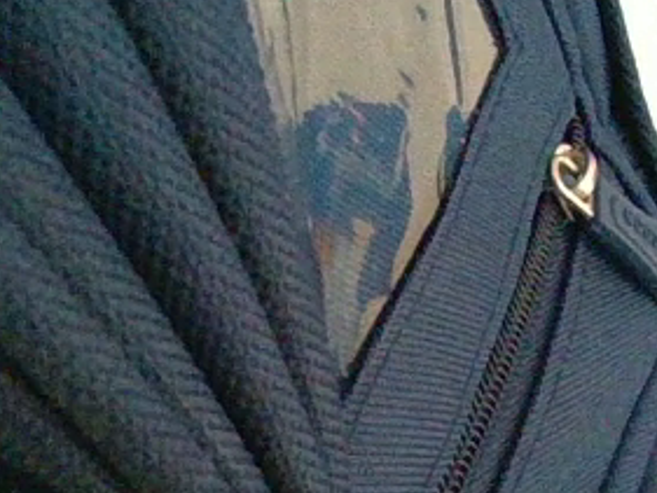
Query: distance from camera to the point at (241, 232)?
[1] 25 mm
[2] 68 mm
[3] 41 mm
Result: 2
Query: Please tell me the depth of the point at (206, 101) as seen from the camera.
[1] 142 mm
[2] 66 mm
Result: 2
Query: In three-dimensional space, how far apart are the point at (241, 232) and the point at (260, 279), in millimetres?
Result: 4 mm
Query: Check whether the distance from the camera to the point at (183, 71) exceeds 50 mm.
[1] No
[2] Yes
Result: 2
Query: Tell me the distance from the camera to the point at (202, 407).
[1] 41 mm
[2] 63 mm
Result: 2
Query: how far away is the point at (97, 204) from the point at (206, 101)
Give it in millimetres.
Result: 11 mm
